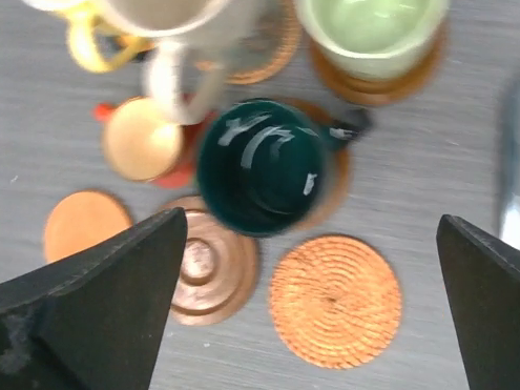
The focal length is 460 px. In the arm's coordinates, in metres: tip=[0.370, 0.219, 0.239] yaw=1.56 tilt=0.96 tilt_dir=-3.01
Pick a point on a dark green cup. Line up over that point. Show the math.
Dark green cup: pixel (266, 173)
Going straight down, the gripper lands at: (366, 211)
Offset right in the picture ≈ -0.078 m
Offset up in the picture ≈ 0.029 m
Picture right, in the arm's axes = (cos(yaw), sin(yaw)) = (cos(1.56), sin(1.56)) = (0.011, 1.000)
Picture up, in the arm's axes = (-sin(yaw), cos(yaw)) = (-1.000, 0.011)
Move = offset right × picture right + offset up × picture up = -0.078 × (0.011, 1.000) + 0.029 × (-1.000, 0.011) = (-0.030, -0.078) m
Target = tip + move = (0.370, 0.219) + (-0.030, -0.078) = (0.340, 0.141) m
Distance to move = √((-0.030)² + (-0.078)²) = 0.084 m
Already lined up (within 0.02 m)? 0.084 ≥ 0.02, so no
